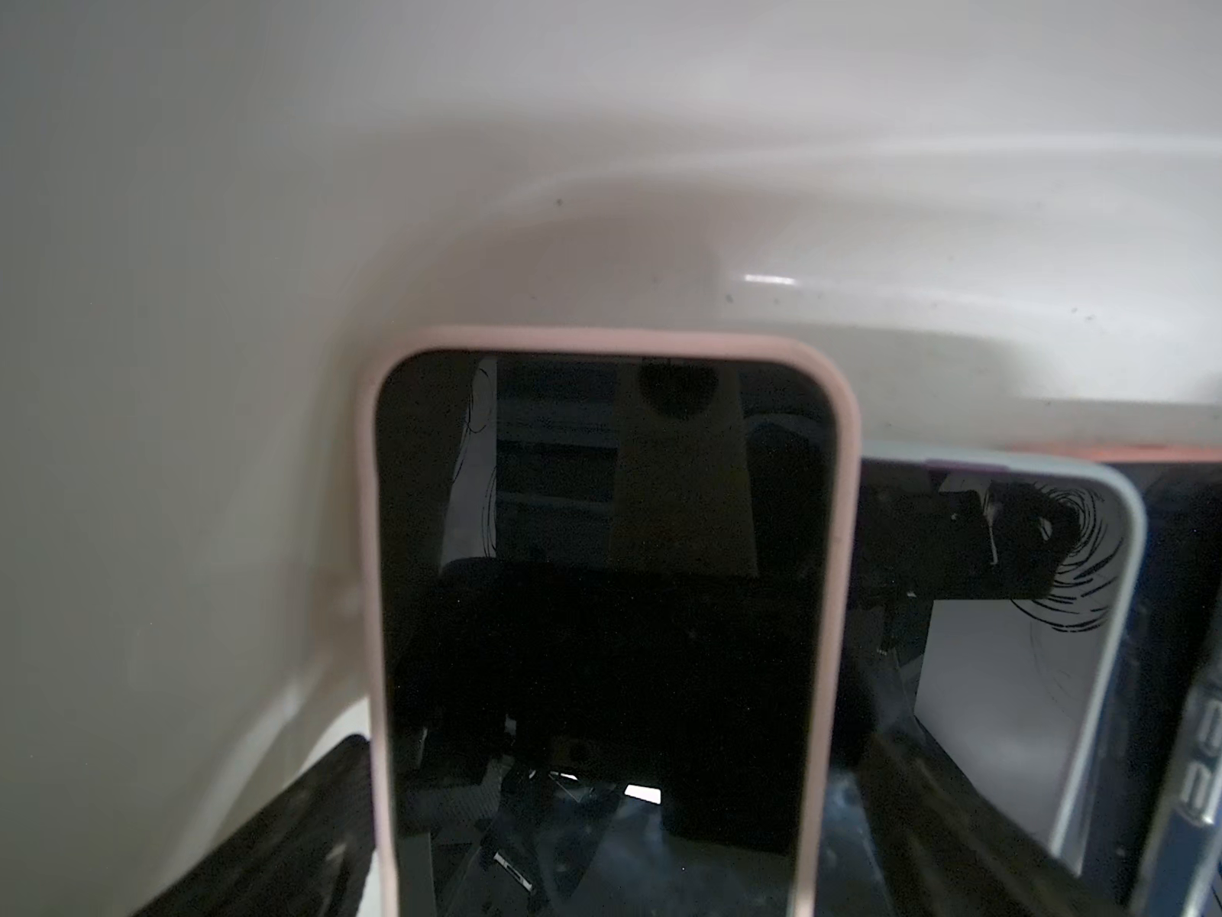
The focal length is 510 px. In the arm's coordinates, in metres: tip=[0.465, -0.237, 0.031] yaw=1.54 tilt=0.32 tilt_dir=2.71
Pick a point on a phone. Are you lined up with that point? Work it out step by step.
Phone: pixel (1219, 832)
Where the gripper would land: (621, 753)
Error right in the image ≈ 0.128 m
Error up in the image ≈ -0.026 m
Image right, in the arm's axes = (cos(yaw), sin(yaw)) = (cos(1.54), sin(1.54)) = (0.031, 1.000)
Image up, in the arm's axes = (-sin(yaw), cos(yaw)) = (-1.000, 0.031)
Move = error right · image right + error up · image up = 0.128 · (0.031, 1.000) + (-0.026) · (-1.000, 0.031) = (0.030, 0.127) m
Goal = tip + move = (0.465, -0.237) + (0.030, 0.127) = (0.495, -0.110) m
Length of the move = √(0.030² + 0.127²) = 0.130 m
Lined up (within 0.02 m)? 0.130 ≥ 0.02, so no
